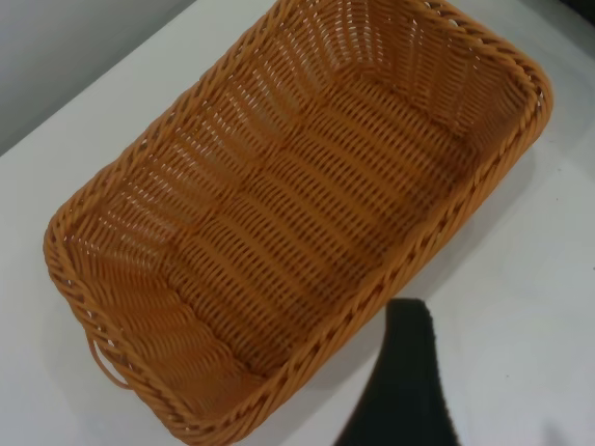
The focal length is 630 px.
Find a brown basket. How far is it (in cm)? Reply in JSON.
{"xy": [226, 253], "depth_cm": 54.1}
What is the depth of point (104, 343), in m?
0.425
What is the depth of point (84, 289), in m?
0.449
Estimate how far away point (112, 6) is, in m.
0.664
